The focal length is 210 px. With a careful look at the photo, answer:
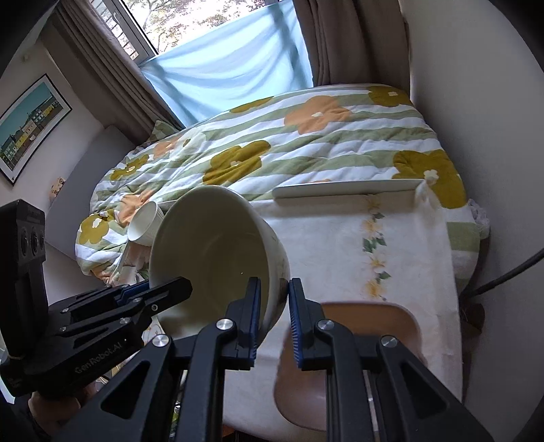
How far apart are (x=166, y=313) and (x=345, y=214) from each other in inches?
11.00

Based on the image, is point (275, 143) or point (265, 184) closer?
point (265, 184)

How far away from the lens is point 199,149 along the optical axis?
94.1 centimetres

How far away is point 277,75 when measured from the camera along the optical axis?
1073 millimetres

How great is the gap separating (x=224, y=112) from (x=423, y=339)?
1.26m

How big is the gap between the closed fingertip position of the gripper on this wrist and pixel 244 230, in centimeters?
4.7

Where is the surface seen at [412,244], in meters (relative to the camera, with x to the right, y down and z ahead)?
(0.201, 0.019, 0.252)

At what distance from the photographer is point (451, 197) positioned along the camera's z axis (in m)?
0.40

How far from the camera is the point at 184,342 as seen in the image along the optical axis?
2.64 inches

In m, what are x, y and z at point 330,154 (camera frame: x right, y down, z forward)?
(0.194, -0.259, 0.656)

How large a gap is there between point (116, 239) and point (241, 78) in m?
1.22

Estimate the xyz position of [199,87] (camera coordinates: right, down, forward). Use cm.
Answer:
(-52.4, -101.3, 114.8)

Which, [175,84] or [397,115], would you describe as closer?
[397,115]

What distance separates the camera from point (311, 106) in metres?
0.80

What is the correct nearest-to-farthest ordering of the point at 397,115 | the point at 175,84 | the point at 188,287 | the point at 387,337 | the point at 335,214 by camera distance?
1. the point at 387,337
2. the point at 188,287
3. the point at 335,214
4. the point at 397,115
5. the point at 175,84

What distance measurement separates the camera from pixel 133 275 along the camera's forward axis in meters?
0.41

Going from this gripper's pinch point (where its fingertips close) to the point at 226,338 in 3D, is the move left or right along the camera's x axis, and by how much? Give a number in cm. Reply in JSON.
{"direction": "left", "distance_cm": 1.9}

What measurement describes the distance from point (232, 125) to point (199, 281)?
0.98 m

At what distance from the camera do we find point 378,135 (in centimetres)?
61.4

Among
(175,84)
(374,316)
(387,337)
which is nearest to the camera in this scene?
(387,337)

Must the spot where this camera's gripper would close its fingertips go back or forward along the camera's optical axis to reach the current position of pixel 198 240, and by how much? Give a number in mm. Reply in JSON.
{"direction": "forward", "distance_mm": 25}

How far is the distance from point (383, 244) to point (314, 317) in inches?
9.27

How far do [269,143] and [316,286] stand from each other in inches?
25.67

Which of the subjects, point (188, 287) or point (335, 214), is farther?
point (335, 214)

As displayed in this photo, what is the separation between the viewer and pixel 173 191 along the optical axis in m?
0.83

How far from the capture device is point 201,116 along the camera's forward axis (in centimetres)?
136.4

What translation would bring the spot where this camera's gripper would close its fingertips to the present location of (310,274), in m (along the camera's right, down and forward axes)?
(0.051, 0.024, 0.158)
